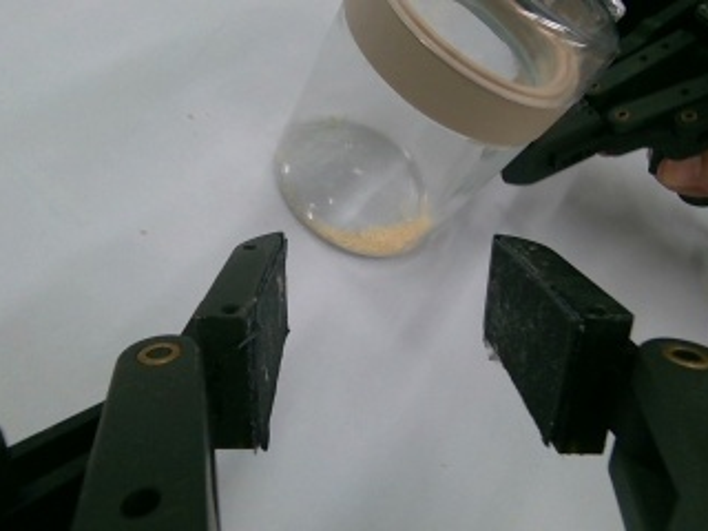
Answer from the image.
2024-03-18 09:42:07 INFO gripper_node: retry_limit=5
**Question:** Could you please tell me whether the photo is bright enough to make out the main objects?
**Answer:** Yes, the lighting is bright enough to see the main objects clearly.

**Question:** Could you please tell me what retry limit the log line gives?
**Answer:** The log line gives a retry limit of 5.

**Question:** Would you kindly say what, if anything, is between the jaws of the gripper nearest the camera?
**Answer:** The nearest gripper is not holding anything between its jaws.

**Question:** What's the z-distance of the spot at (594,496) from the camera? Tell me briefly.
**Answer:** The spot at (594,496) has a depth from the camera of 0.196 m.

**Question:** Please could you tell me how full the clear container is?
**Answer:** Nearly empty

